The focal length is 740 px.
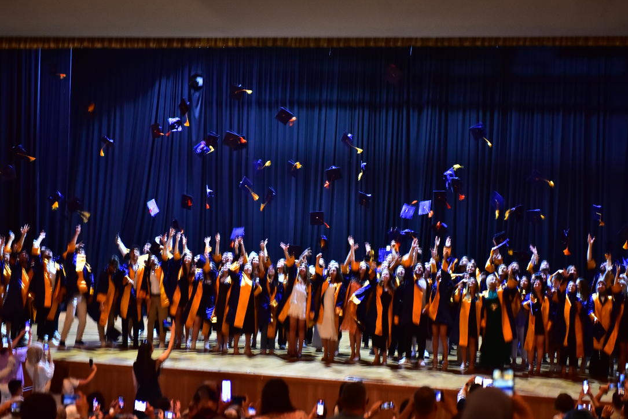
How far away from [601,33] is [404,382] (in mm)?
5896

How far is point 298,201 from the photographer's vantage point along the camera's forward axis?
13432 mm

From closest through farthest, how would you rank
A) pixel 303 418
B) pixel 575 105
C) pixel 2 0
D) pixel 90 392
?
pixel 303 418 → pixel 90 392 → pixel 2 0 → pixel 575 105

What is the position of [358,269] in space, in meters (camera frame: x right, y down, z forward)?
(0.57, 0.76, 9.40)

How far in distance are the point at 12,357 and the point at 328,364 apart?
3719 millimetres

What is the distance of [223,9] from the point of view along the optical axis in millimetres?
10054

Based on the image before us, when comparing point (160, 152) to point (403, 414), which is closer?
point (403, 414)

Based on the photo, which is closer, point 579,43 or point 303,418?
point 303,418

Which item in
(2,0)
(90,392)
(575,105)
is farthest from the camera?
(575,105)

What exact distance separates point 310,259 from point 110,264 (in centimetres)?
438

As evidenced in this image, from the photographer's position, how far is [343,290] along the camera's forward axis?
9334 mm

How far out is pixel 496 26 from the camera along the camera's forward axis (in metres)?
10.4

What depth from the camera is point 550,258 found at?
40.0 ft

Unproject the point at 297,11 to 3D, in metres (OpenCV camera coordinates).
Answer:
(-0.22, -2.69, 10.04)

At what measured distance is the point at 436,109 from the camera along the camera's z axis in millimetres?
12975

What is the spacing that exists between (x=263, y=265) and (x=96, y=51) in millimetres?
6920

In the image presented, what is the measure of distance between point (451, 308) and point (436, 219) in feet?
13.1

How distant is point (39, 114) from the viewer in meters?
13.8

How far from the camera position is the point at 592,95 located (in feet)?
40.2

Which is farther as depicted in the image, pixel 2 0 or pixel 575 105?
pixel 575 105

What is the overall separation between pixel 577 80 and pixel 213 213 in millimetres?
6820

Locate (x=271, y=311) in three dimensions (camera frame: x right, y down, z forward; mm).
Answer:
(-541, 1308, 9451)

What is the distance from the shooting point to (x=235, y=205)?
1362 cm
